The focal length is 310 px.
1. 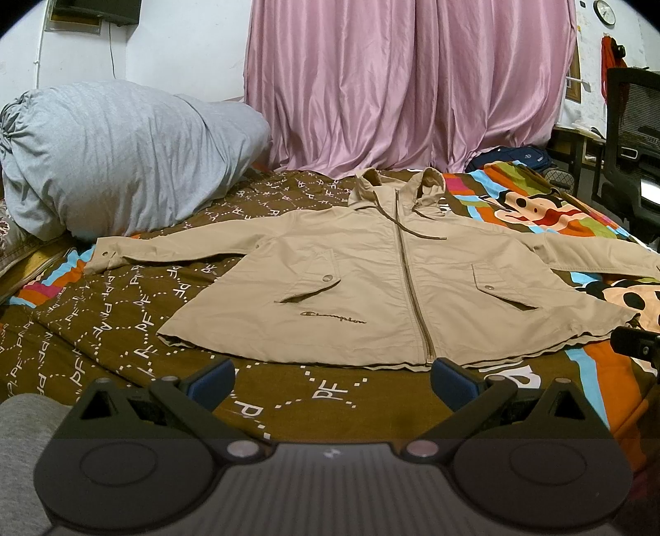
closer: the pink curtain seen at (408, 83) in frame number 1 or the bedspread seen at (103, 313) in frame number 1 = bedspread
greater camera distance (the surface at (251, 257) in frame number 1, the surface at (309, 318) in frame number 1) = surface at (251, 257) in frame number 1
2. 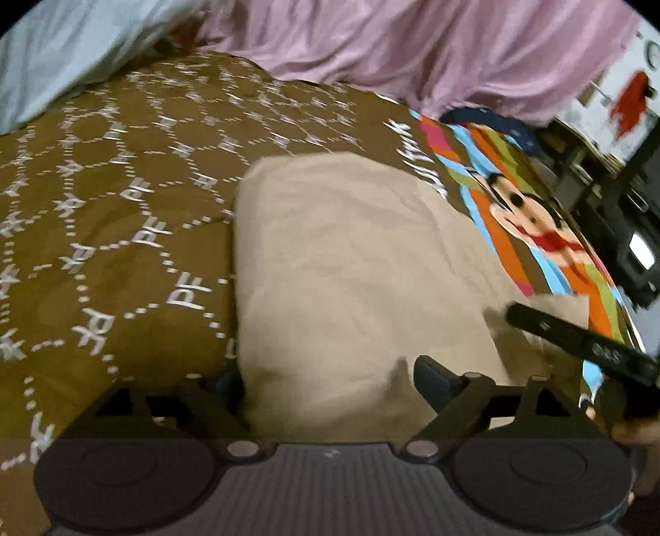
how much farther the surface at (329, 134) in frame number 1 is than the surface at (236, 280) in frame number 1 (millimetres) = 761
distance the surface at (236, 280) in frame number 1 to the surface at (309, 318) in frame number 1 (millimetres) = 144
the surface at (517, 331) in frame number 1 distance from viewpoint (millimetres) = 303
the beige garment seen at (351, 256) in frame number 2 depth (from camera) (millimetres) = 175
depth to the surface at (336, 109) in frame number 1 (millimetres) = 1128
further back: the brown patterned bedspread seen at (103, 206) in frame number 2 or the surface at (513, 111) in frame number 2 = surface at (513, 111) in frame number 2
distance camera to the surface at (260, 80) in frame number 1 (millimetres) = 1180
